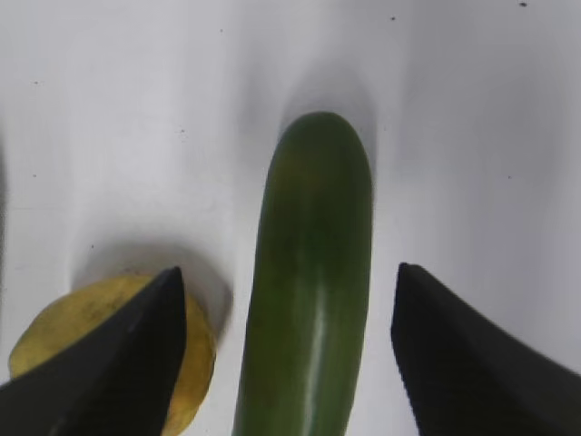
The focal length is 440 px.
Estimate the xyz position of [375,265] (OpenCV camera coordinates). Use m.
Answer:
(0.034, 0.026, 0.183)

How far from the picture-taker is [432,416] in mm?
94

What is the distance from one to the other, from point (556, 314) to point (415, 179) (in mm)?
77

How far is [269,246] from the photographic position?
0.497ft

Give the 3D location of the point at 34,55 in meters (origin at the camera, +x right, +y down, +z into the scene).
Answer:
(-0.106, -0.060, 0.184)

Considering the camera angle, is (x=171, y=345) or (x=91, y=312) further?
(x=91, y=312)

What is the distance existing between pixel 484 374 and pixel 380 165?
0.112m

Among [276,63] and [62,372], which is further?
[276,63]

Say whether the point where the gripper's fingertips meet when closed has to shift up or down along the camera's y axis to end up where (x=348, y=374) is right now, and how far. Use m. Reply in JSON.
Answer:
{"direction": "down", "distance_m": 0.035}

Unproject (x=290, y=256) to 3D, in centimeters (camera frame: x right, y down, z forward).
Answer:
(-0.1, 1.8, 14.7)

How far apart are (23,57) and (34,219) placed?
68mm

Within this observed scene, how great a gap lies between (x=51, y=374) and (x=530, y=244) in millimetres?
166

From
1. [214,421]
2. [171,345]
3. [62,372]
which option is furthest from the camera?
[214,421]

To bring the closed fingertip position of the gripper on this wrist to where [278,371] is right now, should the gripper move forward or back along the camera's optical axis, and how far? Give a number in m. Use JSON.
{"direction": "forward", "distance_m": 0.032}

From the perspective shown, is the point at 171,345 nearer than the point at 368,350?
Yes

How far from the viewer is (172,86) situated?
0.589 feet

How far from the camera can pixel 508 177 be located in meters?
0.170

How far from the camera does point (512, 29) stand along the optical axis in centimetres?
16.1

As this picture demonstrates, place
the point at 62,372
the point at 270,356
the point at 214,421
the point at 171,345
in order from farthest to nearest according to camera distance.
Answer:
the point at 214,421 → the point at 270,356 → the point at 171,345 → the point at 62,372

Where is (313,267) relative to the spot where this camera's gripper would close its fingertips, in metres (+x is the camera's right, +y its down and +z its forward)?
(0.008, -0.004, 0.025)

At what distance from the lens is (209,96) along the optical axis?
178mm

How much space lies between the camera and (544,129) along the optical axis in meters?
0.165

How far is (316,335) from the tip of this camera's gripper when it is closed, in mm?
34

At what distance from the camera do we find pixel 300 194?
5.74 inches

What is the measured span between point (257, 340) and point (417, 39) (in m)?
0.124

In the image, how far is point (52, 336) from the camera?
14.8 centimetres
